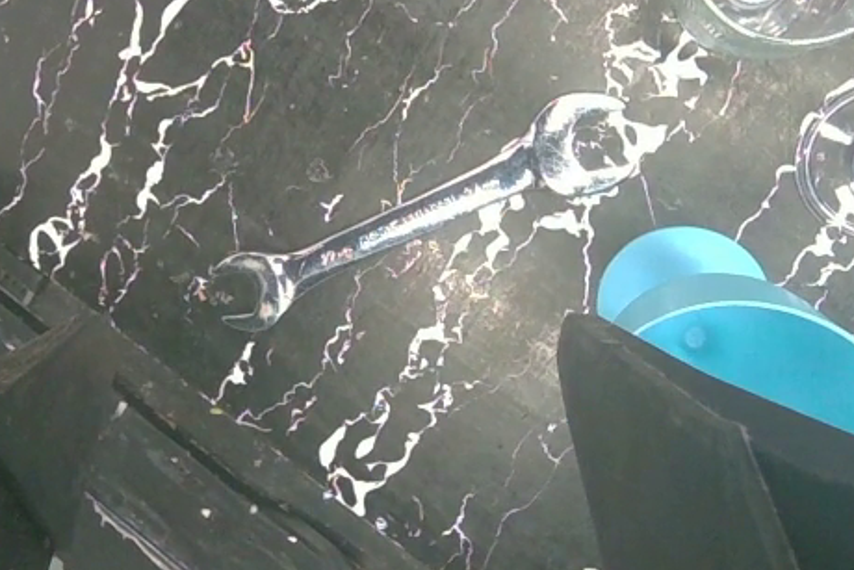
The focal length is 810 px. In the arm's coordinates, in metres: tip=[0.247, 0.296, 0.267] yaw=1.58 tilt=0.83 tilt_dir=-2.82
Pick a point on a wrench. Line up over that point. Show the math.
Wrench: at (537, 160)
Spot straight below the gripper: (500, 218)
Offset right in the picture ≈ 0.018 m
Offset up in the picture ≈ 0.028 m
Picture right, in the arm's axes = (cos(yaw), sin(yaw)) = (cos(1.58), sin(1.58)) = (-0.009, 1.000)
Picture up, in the arm's axes = (-sin(yaw), cos(yaw)) = (-1.000, -0.009)
Move = offset right · picture right + offset up · picture up = 0.018 · (-0.009, 1.000) + 0.028 · (-1.000, -0.009) = (-0.028, 0.018) m
Goal = tip + move = (0.247, 0.296) + (-0.028, 0.018) = (0.219, 0.314) m
Length of the move = √((-0.028)² + 0.018²) = 0.033 m
Already lined up (within 0.02 m)? 0.033 ≥ 0.02, so no
